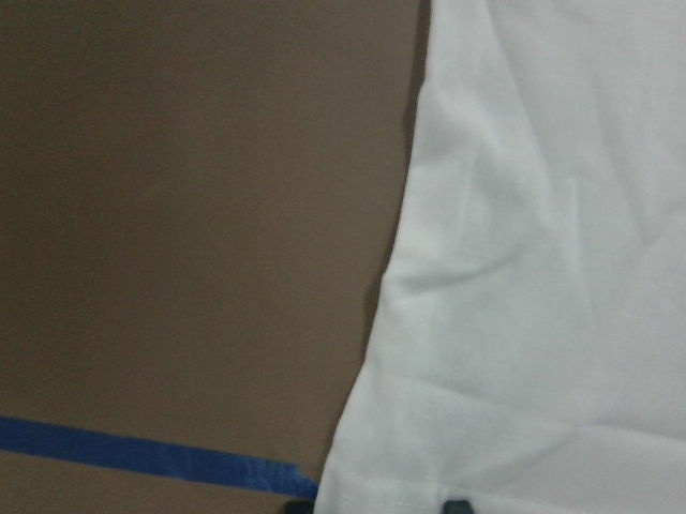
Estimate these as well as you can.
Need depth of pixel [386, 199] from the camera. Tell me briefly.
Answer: Pixel [386, 199] sits 14.9 cm from the camera.
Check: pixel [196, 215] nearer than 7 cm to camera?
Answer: No
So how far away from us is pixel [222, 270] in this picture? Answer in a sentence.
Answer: From the look of it, pixel [222, 270] is 14.8 cm from the camera.
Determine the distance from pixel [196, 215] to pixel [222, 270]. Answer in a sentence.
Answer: Pixel [222, 270] lies at a distance from pixel [196, 215] of about 1.8 cm.
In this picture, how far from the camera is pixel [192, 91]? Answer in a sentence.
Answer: The estimated depth of pixel [192, 91] from the camera is 14.7 cm.
